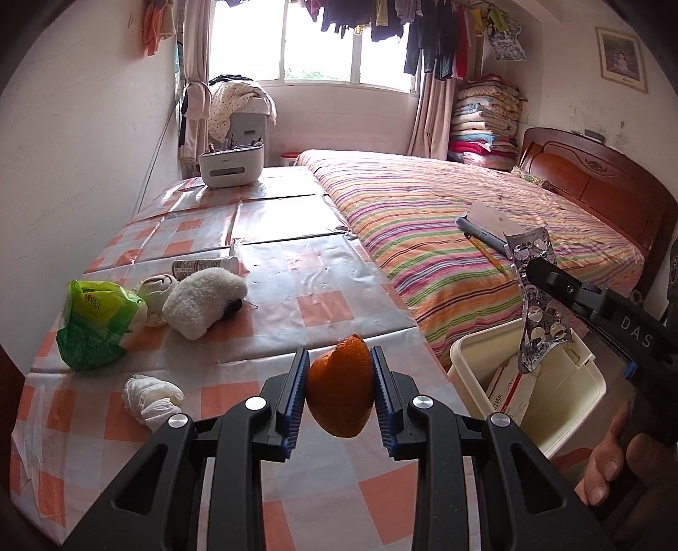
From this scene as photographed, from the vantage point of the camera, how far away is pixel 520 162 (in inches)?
72.10

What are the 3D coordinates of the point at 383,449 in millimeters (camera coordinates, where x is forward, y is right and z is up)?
(172, 34, -125)

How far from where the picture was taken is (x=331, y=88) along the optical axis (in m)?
2.052

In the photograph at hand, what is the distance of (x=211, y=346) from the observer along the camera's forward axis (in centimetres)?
24.4

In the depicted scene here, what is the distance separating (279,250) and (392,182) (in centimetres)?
55.7

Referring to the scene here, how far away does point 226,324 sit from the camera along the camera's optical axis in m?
0.271

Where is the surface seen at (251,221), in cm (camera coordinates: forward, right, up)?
(50.3, -18.0, 13.8)

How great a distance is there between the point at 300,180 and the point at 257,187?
14.6 centimetres

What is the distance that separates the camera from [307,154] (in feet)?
4.343

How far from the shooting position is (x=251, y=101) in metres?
1.538

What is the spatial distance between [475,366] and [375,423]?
16.7 centimetres

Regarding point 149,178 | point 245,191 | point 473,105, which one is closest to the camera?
point 245,191

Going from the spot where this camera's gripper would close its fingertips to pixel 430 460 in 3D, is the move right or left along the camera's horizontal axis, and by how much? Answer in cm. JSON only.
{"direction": "right", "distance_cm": 2.3}

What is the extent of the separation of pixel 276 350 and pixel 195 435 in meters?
0.187

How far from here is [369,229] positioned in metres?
0.528

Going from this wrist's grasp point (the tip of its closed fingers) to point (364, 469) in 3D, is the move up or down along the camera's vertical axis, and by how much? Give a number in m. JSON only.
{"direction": "down", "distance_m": 0.100}

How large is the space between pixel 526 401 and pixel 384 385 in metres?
0.345

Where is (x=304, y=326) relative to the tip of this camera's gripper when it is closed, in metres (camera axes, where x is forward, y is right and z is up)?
(0.147, -0.036, -0.007)

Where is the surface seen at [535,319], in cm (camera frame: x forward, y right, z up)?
(13.5, 13.0, -2.0)

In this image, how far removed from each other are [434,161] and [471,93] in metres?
1.551

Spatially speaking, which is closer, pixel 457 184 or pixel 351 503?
pixel 351 503

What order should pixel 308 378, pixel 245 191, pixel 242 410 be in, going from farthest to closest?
pixel 245 191, pixel 308 378, pixel 242 410

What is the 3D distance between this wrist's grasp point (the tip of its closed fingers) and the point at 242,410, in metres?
0.065

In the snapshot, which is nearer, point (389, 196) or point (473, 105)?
point (389, 196)

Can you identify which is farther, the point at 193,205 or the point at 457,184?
the point at 457,184

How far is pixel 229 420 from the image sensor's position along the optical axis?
0.218 ft

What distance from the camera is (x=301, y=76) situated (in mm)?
1927
